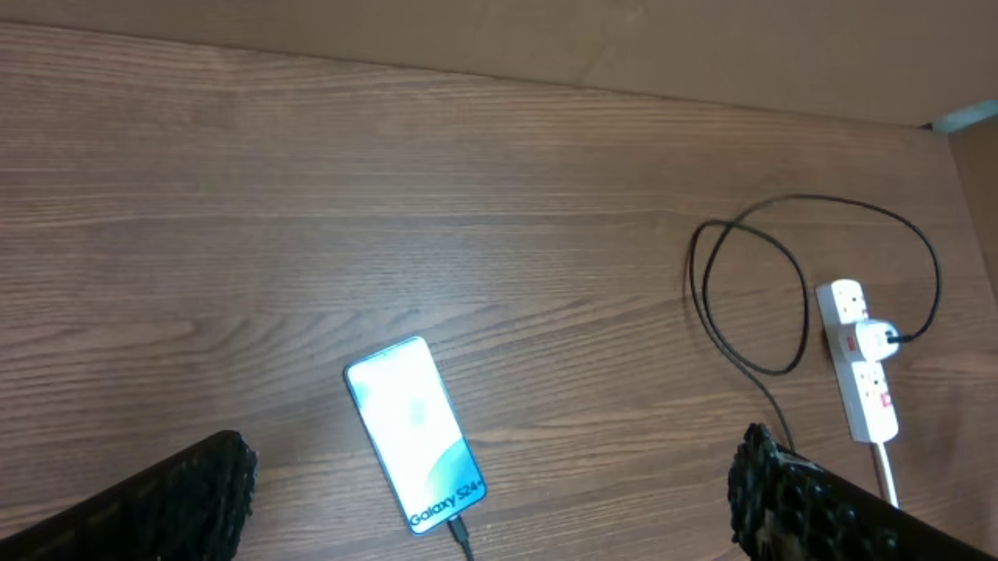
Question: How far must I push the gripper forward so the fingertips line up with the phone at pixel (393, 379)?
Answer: 29.4 centimetres

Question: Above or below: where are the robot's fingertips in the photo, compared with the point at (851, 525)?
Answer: Above

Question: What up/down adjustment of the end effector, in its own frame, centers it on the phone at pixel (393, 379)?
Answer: Down by 20.4 centimetres

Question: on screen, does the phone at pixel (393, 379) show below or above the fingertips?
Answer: Above

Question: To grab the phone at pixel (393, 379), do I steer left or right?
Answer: Left

